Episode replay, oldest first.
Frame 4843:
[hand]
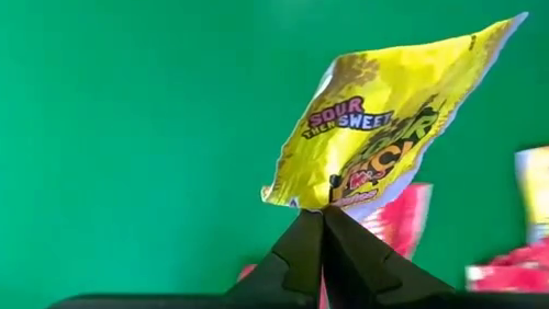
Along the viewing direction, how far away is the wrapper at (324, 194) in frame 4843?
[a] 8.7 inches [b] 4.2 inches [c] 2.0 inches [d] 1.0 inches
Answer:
[b] 4.2 inches
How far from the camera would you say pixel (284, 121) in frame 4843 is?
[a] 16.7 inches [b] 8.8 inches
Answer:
[b] 8.8 inches
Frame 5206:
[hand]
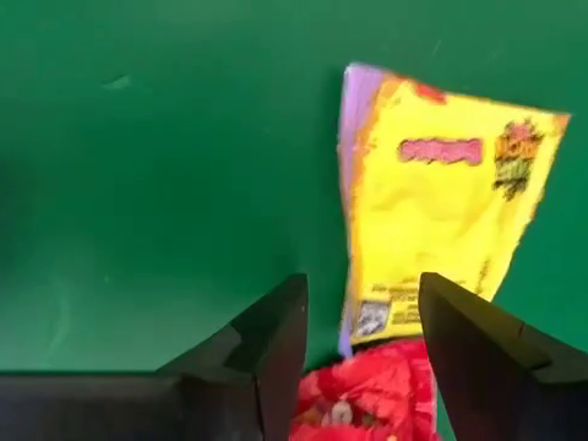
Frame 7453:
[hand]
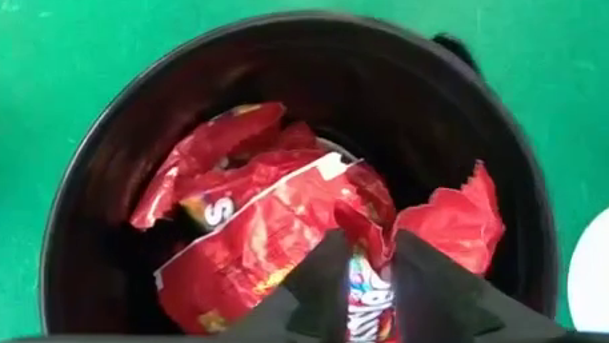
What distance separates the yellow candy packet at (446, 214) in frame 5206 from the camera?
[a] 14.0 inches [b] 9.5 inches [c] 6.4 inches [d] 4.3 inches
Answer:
[d] 4.3 inches
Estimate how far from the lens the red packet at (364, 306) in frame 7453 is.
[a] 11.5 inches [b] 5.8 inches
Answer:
[b] 5.8 inches
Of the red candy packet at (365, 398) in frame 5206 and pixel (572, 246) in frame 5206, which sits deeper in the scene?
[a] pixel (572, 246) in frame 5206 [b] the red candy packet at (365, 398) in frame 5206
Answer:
[a] pixel (572, 246) in frame 5206
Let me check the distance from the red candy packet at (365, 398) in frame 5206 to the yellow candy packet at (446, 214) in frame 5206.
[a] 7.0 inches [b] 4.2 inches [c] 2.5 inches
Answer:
[c] 2.5 inches
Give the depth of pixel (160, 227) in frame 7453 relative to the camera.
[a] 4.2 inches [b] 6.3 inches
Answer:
[b] 6.3 inches
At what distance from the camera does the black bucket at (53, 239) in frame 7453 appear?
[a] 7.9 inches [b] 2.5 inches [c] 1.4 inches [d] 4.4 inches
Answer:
[d] 4.4 inches
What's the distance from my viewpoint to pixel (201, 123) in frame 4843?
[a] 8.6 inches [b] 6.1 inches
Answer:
[a] 8.6 inches
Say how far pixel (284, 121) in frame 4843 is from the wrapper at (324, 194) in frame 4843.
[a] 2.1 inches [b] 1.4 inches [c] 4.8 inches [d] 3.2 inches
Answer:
[c] 4.8 inches
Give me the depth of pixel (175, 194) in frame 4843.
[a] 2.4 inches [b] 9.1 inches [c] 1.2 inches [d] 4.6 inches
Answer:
[b] 9.1 inches
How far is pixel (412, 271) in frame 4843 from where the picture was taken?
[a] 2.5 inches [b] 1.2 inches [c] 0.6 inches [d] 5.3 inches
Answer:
[a] 2.5 inches
